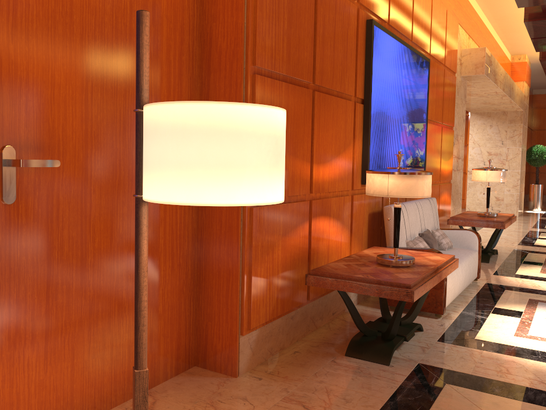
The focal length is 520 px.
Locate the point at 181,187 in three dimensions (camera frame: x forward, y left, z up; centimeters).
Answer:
(96, 17, 3)

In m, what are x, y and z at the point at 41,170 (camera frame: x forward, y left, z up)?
(2.29, 1.03, 0.15)

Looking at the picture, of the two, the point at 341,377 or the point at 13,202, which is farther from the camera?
the point at 341,377

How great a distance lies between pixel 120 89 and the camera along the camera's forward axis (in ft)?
8.68

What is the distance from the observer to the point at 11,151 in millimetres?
2149

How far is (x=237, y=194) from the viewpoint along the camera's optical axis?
0.97 meters

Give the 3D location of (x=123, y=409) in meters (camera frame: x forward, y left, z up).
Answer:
(2.74, 0.79, -1.08)

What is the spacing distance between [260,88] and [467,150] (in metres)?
12.3

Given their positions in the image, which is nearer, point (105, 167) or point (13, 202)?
point (13, 202)

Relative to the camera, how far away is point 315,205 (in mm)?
3856

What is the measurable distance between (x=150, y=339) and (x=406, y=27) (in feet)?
13.9

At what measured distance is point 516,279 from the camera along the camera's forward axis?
607 centimetres

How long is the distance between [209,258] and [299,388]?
3.08 ft

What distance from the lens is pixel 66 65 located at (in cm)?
236

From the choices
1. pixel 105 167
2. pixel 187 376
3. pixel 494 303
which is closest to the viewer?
pixel 105 167

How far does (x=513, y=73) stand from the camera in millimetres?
13355

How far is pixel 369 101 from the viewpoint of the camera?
4546mm

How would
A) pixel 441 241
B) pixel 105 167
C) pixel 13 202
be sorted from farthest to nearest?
pixel 441 241 → pixel 105 167 → pixel 13 202

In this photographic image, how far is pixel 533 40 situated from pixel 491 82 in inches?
39.5

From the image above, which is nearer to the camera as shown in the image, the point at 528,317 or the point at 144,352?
the point at 144,352

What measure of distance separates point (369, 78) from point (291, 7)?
4.55 ft

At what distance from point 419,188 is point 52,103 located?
231cm

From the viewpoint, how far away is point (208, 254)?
3.23 metres
